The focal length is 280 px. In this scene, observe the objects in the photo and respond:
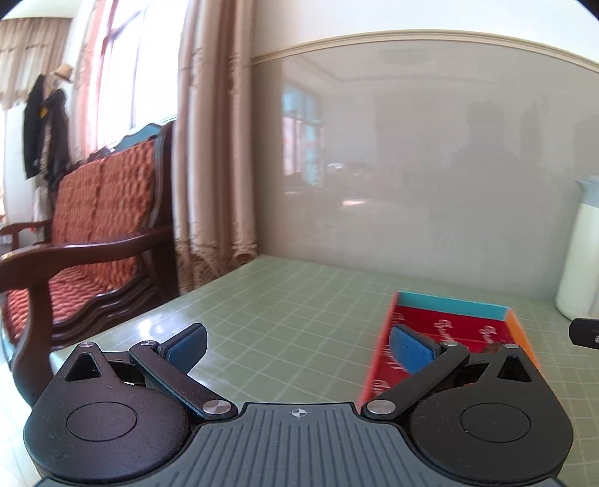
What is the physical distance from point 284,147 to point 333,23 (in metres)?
0.350

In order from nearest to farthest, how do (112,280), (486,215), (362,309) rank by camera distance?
(362,309), (486,215), (112,280)

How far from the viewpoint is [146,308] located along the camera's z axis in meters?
0.680

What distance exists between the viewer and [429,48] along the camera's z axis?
417mm

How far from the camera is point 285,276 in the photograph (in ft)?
1.789

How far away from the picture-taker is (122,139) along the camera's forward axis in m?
0.902

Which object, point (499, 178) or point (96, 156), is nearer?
point (499, 178)

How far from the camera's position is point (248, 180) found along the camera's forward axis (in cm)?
65.0

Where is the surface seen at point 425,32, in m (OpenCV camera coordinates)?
(0.267, -0.478, 0.402)

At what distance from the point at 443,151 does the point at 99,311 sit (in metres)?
0.881

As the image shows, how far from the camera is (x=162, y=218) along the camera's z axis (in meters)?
0.714

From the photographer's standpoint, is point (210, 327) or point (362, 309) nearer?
point (210, 327)

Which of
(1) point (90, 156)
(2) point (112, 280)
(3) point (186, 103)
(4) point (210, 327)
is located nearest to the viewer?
(4) point (210, 327)

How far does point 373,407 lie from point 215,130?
0.676 metres

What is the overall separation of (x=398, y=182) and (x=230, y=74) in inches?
18.80

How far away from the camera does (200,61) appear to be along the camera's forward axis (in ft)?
1.688

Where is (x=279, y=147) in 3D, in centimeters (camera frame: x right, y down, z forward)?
(-5.0, -27.1, 64.9)

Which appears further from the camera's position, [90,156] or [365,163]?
[90,156]

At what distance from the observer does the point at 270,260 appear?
0.632 metres

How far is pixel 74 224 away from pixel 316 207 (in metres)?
1.241

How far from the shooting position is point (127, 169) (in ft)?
2.537

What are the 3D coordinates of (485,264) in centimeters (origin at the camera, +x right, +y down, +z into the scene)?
(38.0, 1.3, 48.2)

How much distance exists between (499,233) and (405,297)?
0.302 metres
